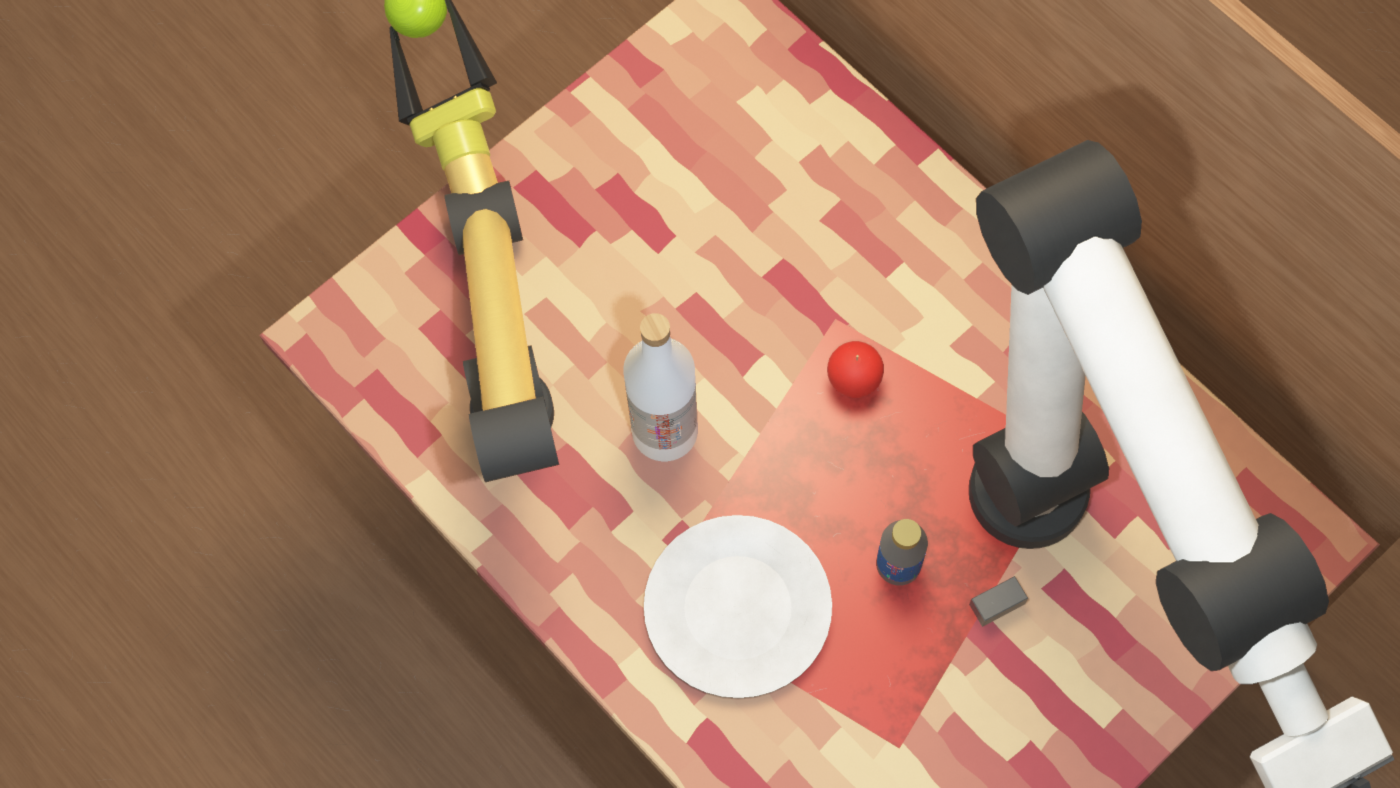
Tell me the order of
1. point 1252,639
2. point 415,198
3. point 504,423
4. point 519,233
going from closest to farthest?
point 1252,639, point 504,423, point 519,233, point 415,198

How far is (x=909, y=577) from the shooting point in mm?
2242

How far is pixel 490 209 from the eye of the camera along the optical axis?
2360 millimetres

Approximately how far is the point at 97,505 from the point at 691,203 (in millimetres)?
1093

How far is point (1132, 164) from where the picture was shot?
2.239 metres

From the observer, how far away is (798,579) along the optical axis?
2.261m

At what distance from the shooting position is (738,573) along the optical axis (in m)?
2.271

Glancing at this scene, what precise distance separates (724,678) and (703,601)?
0.092 m

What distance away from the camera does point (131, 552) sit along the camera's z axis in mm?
2951

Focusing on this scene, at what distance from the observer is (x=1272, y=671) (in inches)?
69.59

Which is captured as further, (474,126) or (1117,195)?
(474,126)

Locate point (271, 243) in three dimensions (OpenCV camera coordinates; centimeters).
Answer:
(-65.7, -23.1, 312.7)

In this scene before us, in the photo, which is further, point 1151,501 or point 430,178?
point 430,178

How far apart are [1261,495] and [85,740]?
1.634m

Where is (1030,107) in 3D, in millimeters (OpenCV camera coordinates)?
(378, -328, 2334)

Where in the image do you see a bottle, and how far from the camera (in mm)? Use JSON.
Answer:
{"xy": [661, 392], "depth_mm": 2141}

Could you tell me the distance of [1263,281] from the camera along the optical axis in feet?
7.184

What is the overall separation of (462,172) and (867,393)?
53.7 centimetres
